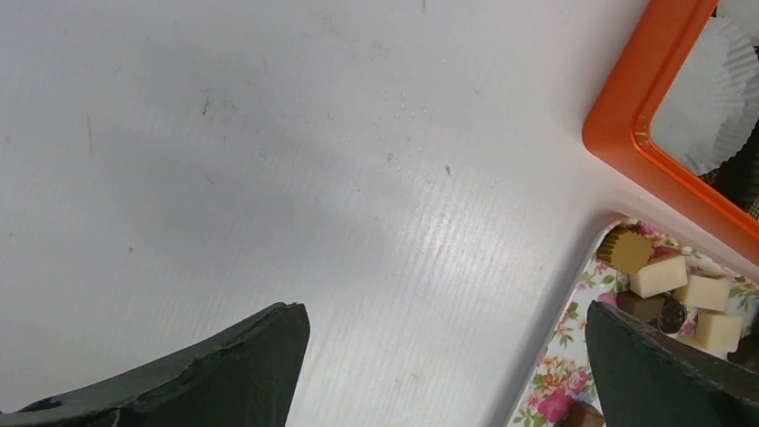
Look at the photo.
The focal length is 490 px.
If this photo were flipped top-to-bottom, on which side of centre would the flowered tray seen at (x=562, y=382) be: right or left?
right
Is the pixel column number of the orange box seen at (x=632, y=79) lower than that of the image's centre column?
no
